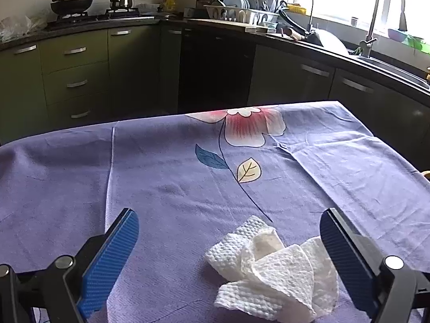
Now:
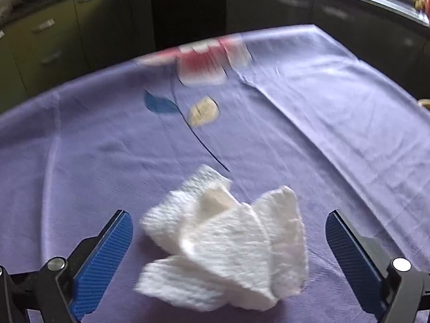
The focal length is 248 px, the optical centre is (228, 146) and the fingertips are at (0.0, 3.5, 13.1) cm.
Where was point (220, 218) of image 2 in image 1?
[276, 254]
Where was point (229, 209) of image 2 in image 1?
[284, 248]
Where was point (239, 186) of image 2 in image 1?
[281, 234]
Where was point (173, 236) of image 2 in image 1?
[234, 266]
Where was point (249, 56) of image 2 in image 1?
[284, 125]
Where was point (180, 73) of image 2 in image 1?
[226, 133]
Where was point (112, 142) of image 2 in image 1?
[170, 185]
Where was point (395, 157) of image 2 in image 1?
[400, 219]
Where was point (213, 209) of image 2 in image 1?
[264, 249]
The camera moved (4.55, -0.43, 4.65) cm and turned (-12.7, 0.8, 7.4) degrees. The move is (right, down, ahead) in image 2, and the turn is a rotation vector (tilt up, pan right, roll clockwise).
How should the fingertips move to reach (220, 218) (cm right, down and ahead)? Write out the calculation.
Match in image 1: (276, 254)
Lens distortion: too large to triangulate
Estimated depth ≈ 13.1 cm
Right of the camera = (x - centre x) · depth / focal length = (220 - 228) · 13.1 / 248 = -0.4 cm
Down from the camera = (y - centre y) · depth / focal length = (218 - 146) · 13.1 / 248 = 3.8 cm
Offset = (right, down, depth) - fingertips = (-0.4, 3.8, 13.1) - (0.0, 3.5, 13.1) = (-0.4, 0.3, 0.0) cm
Between the fingers? yes
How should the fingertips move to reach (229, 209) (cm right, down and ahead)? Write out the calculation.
Match in image 1: (284, 248)
Lens distortion: too large to triangulate
Estimated depth ≈ 13.6 cm
Right of the camera ≈ 0.1 cm
Down from the camera ≈ 3.6 cm
Offset = (right, down, depth) - fingertips = (0.1, 3.6, 13.6) - (0.0, 3.5, 13.1) = (0.1, 0.1, 0.5) cm
Between the fingers? maybe
